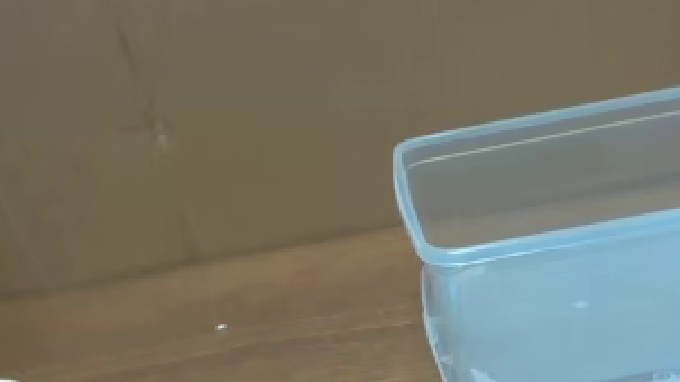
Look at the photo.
1. What is the depth value of the spot at 548,187? In centimeters, please.
The depth is 50.3 centimeters.
2. How far away from the viewer does the spot at 328,259 sit? In centimeters, please.
Approximately 60.5 centimeters.
3. Is it the spot at 633,371 or the spot at 533,160 that's closer to the camera?
The spot at 633,371 is the nearer one.
4. What's the spatial distance between the spot at 263,344 and the spot at 580,23? In centimeters, please.
Around 34.8 centimeters, point to point.
